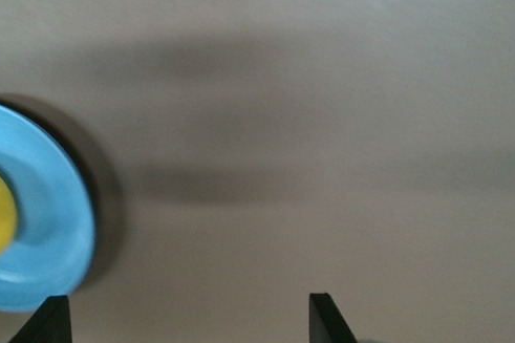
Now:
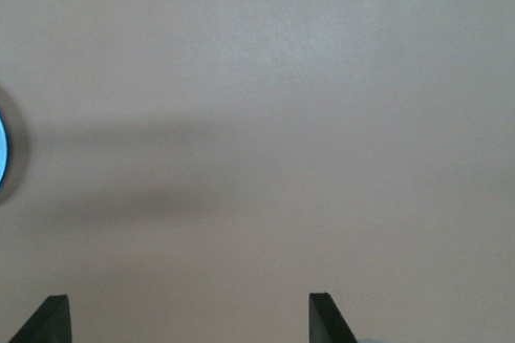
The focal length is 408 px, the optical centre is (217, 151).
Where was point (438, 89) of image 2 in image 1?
out of view
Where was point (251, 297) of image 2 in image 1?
out of view
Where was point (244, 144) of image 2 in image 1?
[481, 231]
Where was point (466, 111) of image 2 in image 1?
out of view
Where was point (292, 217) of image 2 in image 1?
out of view
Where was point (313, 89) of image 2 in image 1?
out of view
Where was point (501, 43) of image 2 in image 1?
out of view
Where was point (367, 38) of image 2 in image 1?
out of view
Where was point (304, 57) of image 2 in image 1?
out of view
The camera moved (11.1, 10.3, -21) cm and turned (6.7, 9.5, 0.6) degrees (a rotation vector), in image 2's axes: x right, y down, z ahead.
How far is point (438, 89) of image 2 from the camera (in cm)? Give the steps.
Match in image 1: out of view, so can't triangulate
Depth ≈ 51.2 cm
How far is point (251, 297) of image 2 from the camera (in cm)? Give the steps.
Match in image 1: out of view, so can't triangulate
Depth ≈ 56.9 cm
